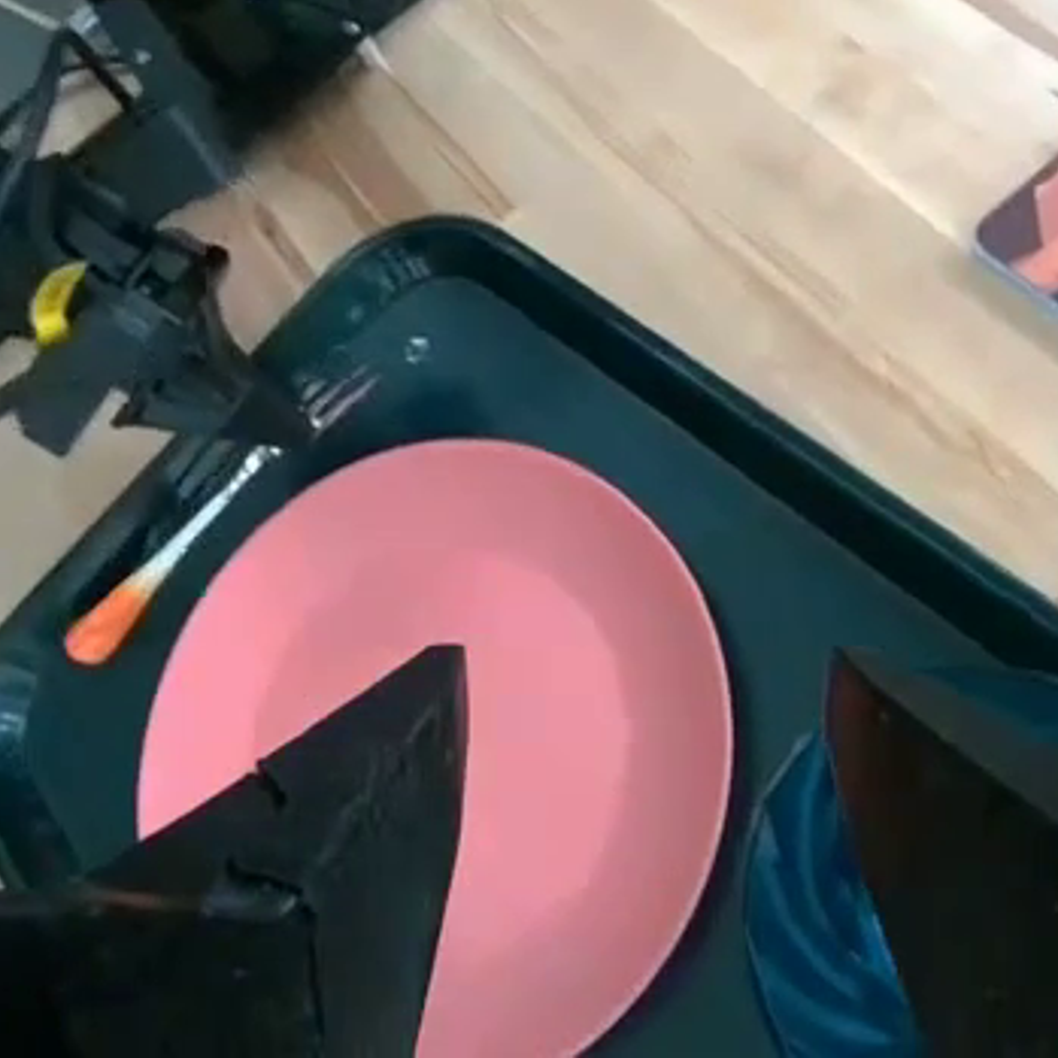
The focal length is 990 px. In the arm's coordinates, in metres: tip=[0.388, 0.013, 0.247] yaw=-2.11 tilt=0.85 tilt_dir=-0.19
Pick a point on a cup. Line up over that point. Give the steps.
Cup: pixel (807, 874)
Spot straight below the gripper: (877, 866)
Gap right in the image ≈ -0.022 m
Gap up in the image ≈ -0.002 m
Image right, in the arm's axes = (cos(yaw), sin(yaw)) = (cos(-2.11), sin(-2.11)) = (-0.513, -0.858)
Image up, in the arm's axes = (-sin(yaw), cos(yaw)) = (0.858, -0.513)
Move = gap right × image right + gap up × image up = -0.022 × (-0.513, -0.858) + (-0.002) × (0.858, -0.513) = (0.010, 0.020) m
New position = tip + move = (0.388, 0.013) + (0.010, 0.020) = (0.398, 0.033) m
Length of the move = √(0.010² + 0.020²) = 0.022 m
Lined up before the move (within 0.02 m)? 0.022 ≥ 0.02, so no
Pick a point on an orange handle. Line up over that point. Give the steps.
Orange handle: pixel (122, 604)
Spot straight below the gripper: (877, 866)
Gap right in the image ≈ -0.321 m
Gap up in the image ≈ 0.123 m
Image right, in the arm's axes = (cos(yaw), sin(yaw)) = (cos(-2.11), sin(-2.11)) = (-0.513, -0.858)
Image up, in the arm's axes = (-sin(yaw), cos(yaw)) = (0.858, -0.513)
Move = gap right × image right + gap up × image up = -0.321 × (-0.513, -0.858) + 0.123 × (0.858, -0.513) = (0.270, 0.212) m
New position = tip + move = (0.388, 0.013) + (0.270, 0.212) = (0.658, 0.225) m
Length of the move = √(0.270² + 0.212²) = 0.343 m
Lined up before the move (within 0.02 m)? 0.343 ≥ 0.02, so no
